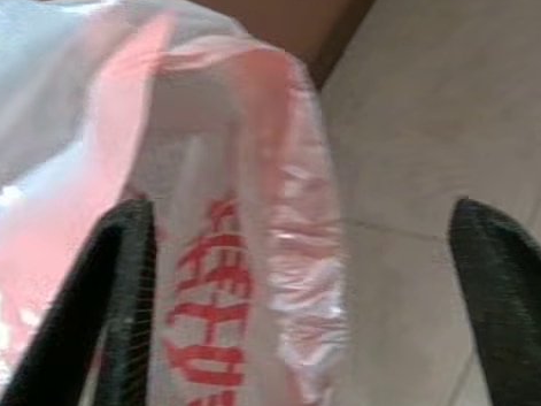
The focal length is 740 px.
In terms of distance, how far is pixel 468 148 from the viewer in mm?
834

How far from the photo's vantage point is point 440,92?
36.04 inches

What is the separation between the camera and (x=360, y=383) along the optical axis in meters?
0.69

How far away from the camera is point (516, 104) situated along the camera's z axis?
0.85 metres

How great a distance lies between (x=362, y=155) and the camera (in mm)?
895

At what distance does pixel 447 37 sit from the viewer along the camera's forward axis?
38.64 inches

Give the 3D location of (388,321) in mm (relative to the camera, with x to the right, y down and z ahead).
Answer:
(112, 115, 724)

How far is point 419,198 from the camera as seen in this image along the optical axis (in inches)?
32.13

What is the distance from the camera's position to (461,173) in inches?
32.08

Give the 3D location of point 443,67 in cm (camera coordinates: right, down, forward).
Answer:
(21.1, -16.7, 94.1)

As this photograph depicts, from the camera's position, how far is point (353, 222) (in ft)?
2.80
